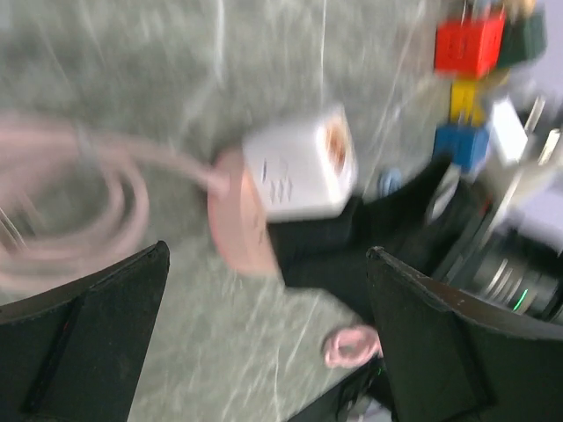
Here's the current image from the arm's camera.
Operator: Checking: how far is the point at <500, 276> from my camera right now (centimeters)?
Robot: approx. 20.8cm
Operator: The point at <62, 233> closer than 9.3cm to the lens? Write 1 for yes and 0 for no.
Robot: 0
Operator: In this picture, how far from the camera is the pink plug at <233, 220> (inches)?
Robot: approx. 9.2in
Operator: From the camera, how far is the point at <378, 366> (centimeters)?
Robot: approx. 64.3cm
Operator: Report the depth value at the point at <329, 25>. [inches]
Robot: approx. 12.1in
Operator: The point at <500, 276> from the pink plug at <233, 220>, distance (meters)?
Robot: approx. 0.171m
